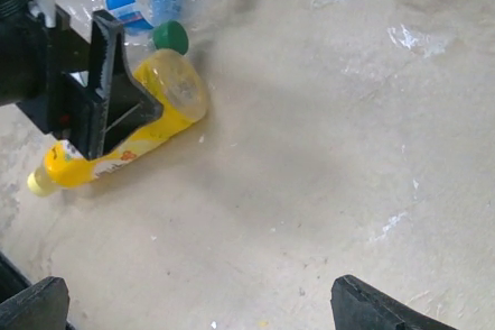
(1) Should the gripper move right or left so that it ends up closer to the cap at (169, 37)?
Solution: left
(2) Quick check: is the hand left or right of the yellow bottle at (166, 73) in the frame?
Solution: right
